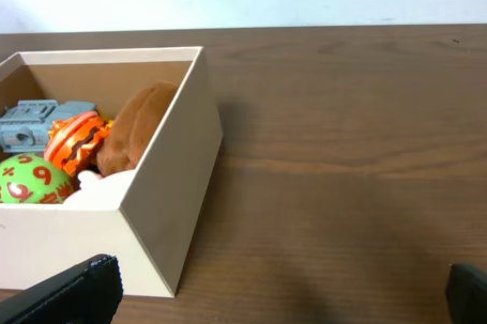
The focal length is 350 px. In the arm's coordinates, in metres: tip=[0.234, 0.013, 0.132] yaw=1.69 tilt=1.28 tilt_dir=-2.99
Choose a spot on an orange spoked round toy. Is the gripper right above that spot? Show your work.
Orange spoked round toy: at (77, 134)
Spot straight below the gripper: below the image
Error right in the image: about -0.167 m
Error up in the image: about 0.167 m
Image right, in the arm's axes = (cos(yaw), sin(yaw)) = (cos(1.69), sin(1.69)) = (-0.119, 0.993)
Image up, in the arm's axes = (-sin(yaw), cos(yaw)) = (-0.993, -0.119)
Move = error right * image right + error up * image up = -0.167 * (-0.119, 0.993) + 0.167 * (-0.993, -0.119) = (-0.146, -0.186) m
Target = tip + move = (0.234, 0.013) + (-0.146, -0.186) = (0.088, -0.173) m
Length of the move = sqrt((-0.146)^2 + (-0.186)^2) = 0.236 m
Lined up (within 0.02 m)? 0.236 >= 0.02, so no
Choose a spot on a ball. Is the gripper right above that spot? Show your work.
Ball: at (25, 181)
Spot straight below the gripper: below the image
Error right in the image: about -0.208 m
Error up in the image: about 0.139 m
Image right, in the arm's axes = (cos(yaw), sin(yaw)) = (cos(1.69), sin(1.69)) = (-0.119, 0.993)
Image up, in the arm's axes = (-sin(yaw), cos(yaw)) = (-0.993, -0.119)
Move = error right * image right + error up * image up = -0.208 * (-0.119, 0.993) + 0.139 * (-0.993, -0.119) = (-0.113, -0.223) m
Target = tip + move = (0.234, 0.013) + (-0.113, -0.223) = (0.121, -0.210) m
Length of the move = sqrt((-0.113)^2 + (-0.223)^2) = 0.250 m
Lined up (within 0.02 m)? 0.250 >= 0.02, so no
